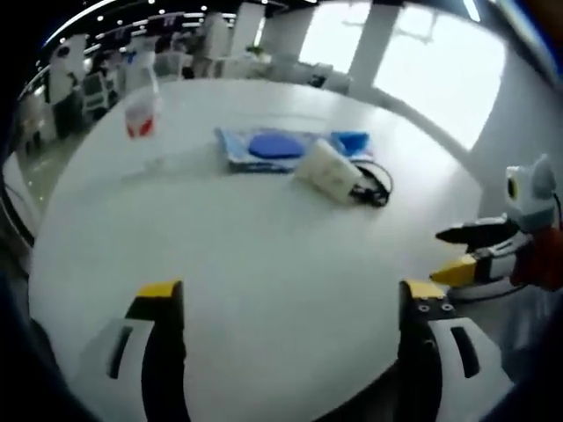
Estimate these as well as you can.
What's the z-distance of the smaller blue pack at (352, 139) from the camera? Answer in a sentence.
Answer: Relative to the camera, the smaller blue pack at (352, 139) sits at a depth of 38.9 centimetres.
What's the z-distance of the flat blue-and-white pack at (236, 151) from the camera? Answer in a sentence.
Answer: Relative to the camera, the flat blue-and-white pack at (236, 151) sits at a depth of 27.0 centimetres.
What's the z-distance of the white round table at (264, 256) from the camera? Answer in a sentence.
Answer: Relative to the camera, the white round table at (264, 256) sits at a depth of 18.4 centimetres.
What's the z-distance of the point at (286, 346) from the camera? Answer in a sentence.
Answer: Relative to the camera, the point at (286, 346) sits at a depth of 12.5 centimetres.
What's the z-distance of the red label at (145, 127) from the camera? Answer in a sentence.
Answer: Relative to the camera, the red label at (145, 127) sits at a depth of 16.7 centimetres.
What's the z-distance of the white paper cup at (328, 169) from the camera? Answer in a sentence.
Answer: Relative to the camera, the white paper cup at (328, 169) sits at a depth of 24.7 centimetres.
